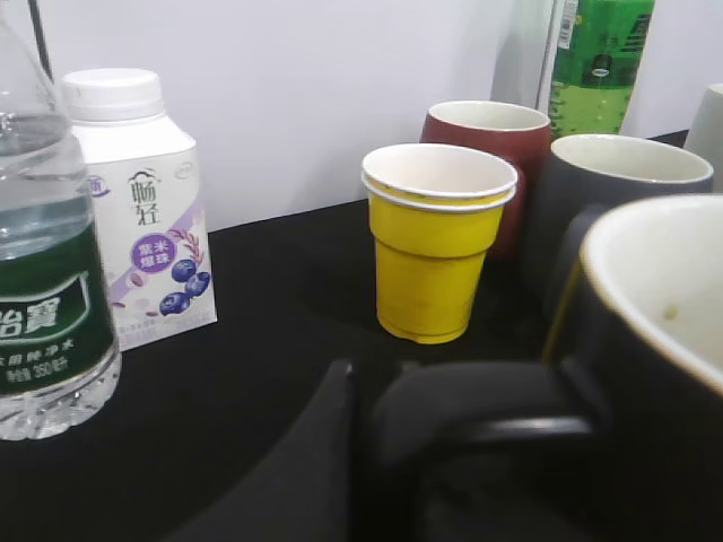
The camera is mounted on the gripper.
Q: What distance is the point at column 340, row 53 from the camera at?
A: 39.2 centimetres
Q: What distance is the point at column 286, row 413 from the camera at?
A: 22.9 centimetres
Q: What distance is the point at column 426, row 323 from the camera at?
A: 27.3 centimetres
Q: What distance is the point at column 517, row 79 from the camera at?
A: 49.6 centimetres
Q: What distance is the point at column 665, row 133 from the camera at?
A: 66.3 centimetres
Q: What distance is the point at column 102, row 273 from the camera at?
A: 21.9 centimetres
